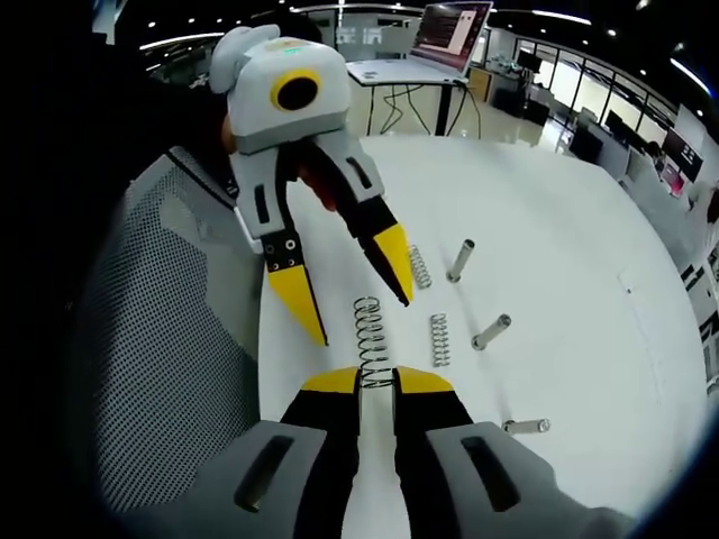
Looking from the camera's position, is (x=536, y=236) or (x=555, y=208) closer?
(x=536, y=236)

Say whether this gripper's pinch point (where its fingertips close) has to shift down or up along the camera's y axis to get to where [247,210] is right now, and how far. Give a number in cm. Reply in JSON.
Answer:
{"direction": "up", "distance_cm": 9.4}

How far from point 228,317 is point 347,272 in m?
0.145

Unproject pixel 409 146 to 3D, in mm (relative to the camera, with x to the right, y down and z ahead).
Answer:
(88, -257, 463)

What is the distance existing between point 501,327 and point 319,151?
0.189 meters

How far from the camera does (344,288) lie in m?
0.254

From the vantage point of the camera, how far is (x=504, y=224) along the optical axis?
1.051 ft

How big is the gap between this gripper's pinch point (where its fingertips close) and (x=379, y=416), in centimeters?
8.3

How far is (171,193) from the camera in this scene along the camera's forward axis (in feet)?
0.562

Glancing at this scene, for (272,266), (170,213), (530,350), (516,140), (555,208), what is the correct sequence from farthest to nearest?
(516,140) > (555,208) > (530,350) > (170,213) > (272,266)

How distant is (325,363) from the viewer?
0.204m

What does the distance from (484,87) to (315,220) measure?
5.104 m

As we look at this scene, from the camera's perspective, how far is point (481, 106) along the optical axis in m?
3.383

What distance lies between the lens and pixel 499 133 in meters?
2.658

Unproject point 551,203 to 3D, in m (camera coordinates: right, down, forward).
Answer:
(0.368, -0.125, 0.366)

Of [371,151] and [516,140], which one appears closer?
[371,151]

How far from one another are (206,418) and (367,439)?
146 mm

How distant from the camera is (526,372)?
0.188 m

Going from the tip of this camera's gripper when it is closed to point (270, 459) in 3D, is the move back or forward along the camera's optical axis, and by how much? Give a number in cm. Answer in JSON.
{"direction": "back", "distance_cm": 8.2}

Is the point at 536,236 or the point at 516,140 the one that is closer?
the point at 536,236

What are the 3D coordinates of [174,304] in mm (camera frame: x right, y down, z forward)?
(-178, 36, 163)

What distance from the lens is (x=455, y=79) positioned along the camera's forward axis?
0.401 metres

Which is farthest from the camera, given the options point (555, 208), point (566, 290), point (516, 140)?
point (516, 140)

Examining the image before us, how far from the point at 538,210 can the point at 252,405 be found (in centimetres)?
52.7

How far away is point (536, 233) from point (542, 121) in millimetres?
4885

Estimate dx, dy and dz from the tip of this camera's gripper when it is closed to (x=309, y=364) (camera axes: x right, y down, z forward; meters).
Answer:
(-0.059, 0.030, 0.078)

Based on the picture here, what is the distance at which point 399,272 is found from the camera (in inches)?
5.64
